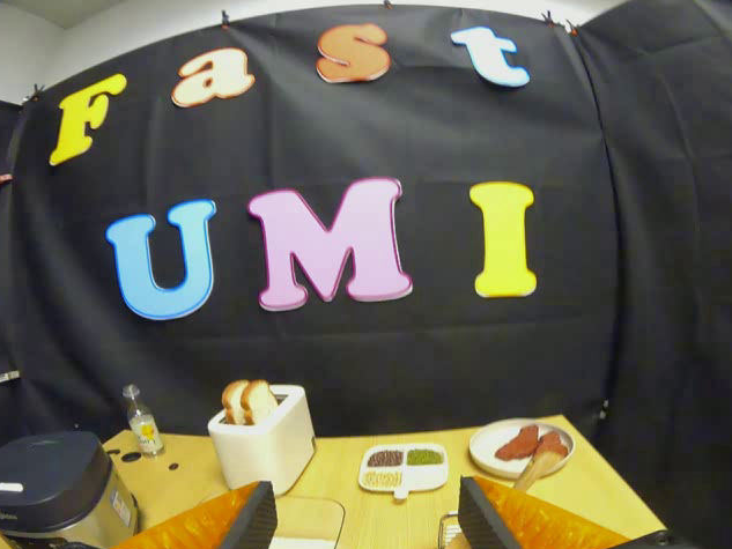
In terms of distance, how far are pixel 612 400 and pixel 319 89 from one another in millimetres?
1242

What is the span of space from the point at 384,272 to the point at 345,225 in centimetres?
14.8

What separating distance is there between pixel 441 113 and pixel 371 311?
598 mm

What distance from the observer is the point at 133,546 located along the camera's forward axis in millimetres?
63

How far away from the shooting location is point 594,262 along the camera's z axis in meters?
0.876

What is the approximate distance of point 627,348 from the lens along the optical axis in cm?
81.7

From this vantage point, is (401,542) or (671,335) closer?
(401,542)

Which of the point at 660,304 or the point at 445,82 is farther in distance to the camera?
the point at 445,82

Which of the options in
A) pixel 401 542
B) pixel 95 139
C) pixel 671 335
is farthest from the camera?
pixel 95 139

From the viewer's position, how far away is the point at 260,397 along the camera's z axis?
0.578 m

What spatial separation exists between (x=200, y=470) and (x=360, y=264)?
24.03 inches

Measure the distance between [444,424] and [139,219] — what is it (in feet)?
3.194

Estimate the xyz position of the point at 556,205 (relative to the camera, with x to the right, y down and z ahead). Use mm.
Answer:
(496, -222, 875)

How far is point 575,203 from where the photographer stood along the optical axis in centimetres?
87.8

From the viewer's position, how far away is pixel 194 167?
2.689 ft

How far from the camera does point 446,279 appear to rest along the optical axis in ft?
2.800

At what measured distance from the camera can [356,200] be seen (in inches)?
33.11

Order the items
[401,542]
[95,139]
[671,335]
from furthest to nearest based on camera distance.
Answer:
1. [95,139]
2. [671,335]
3. [401,542]

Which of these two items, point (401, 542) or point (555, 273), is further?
point (555, 273)

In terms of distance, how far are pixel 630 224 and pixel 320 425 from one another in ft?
3.339

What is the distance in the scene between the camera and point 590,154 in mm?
883

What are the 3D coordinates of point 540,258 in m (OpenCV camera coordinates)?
(0.439, -0.058, 0.869)

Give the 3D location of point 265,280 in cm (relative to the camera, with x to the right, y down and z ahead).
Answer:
(-22.9, 1.1, 82.9)
